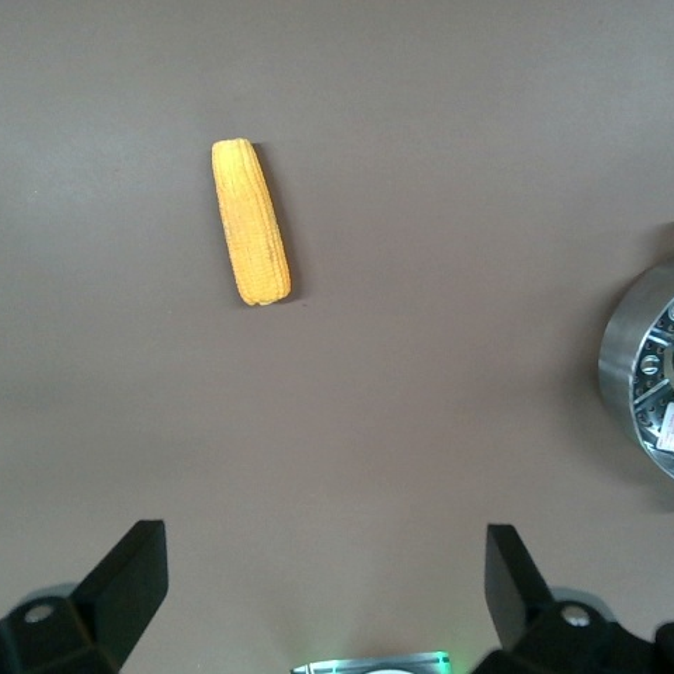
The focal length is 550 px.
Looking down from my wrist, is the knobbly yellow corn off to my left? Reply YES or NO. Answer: YES
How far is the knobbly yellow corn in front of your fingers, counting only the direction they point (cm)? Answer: about 35.3 centimetres
